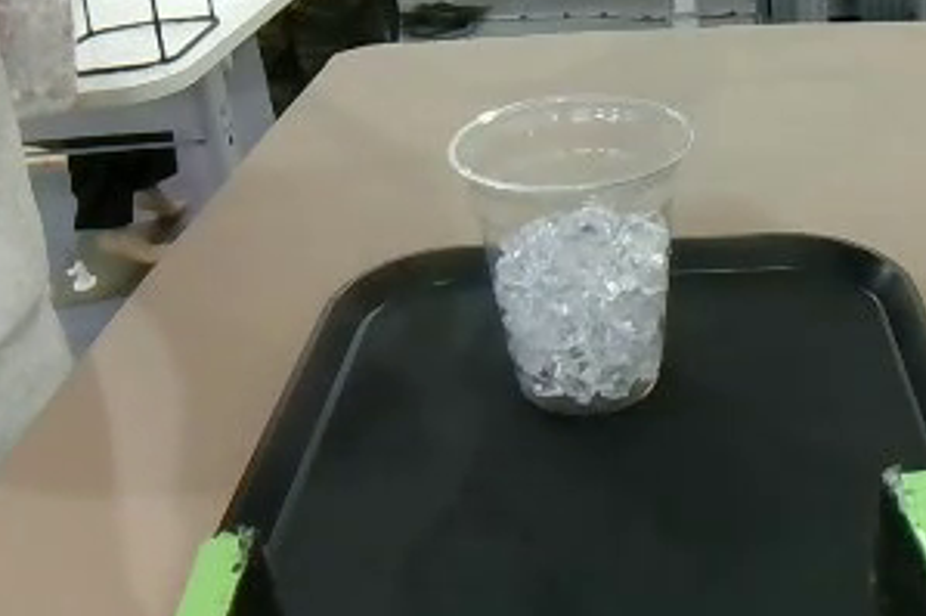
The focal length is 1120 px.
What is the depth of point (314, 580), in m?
0.361
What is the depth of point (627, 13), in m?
3.774
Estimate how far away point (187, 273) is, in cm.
56.6
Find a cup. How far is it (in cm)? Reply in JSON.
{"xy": [596, 212], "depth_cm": 39.8}
